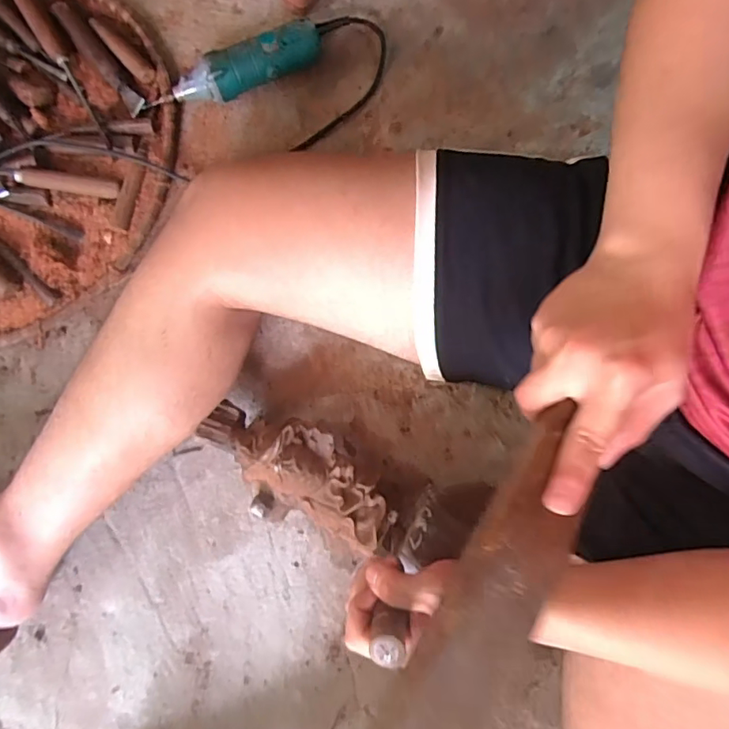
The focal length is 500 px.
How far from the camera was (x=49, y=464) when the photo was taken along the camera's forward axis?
1.481 ft

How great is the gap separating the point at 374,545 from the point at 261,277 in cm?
26.6

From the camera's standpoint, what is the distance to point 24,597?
0.48 meters

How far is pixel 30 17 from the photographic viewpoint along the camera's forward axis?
0.55m

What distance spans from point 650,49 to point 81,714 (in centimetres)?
74.0

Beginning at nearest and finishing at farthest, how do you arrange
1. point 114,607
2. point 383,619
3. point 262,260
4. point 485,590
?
1. point 485,590
2. point 383,619
3. point 262,260
4. point 114,607

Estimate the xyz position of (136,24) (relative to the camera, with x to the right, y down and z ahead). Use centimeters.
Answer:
(-27.4, -40.9, 58.7)

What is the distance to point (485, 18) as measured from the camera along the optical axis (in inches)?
25.63

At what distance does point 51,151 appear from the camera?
0.57 metres

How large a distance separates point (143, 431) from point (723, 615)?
1.505 feet

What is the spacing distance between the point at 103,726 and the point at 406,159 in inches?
24.67

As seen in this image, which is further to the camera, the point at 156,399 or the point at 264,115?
the point at 264,115

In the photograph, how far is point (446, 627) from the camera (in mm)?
254

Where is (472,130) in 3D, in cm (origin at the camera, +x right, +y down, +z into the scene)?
(12.9, -28.1, 60.5)

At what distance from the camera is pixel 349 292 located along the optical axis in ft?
1.44

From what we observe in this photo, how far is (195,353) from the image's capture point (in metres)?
0.46

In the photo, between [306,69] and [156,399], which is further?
[306,69]

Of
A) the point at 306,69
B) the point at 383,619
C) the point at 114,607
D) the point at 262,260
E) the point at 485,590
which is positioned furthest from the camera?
the point at 306,69

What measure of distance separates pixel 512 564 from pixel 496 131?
0.52 m

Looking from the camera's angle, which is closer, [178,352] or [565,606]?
[565,606]

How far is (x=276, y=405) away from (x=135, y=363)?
17.2cm

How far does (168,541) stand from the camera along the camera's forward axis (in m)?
0.54

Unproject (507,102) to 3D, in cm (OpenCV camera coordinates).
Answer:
(17.9, -33.1, 63.7)
